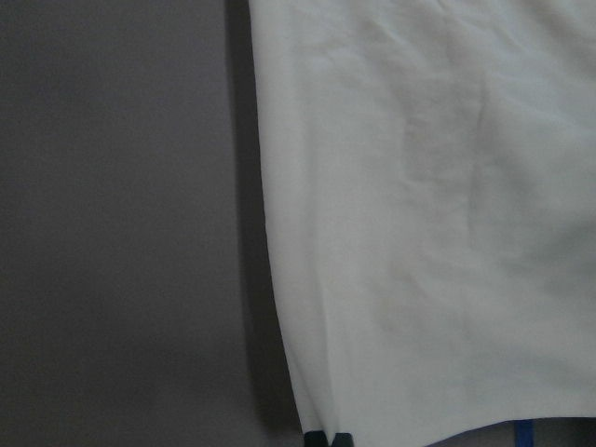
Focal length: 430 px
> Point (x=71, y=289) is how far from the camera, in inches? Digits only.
6.2
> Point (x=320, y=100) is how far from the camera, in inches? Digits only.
7.5
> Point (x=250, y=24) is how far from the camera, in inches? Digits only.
7.4
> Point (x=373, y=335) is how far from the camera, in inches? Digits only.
7.2
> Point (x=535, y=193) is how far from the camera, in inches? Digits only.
7.9
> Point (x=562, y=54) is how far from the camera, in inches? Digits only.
8.5
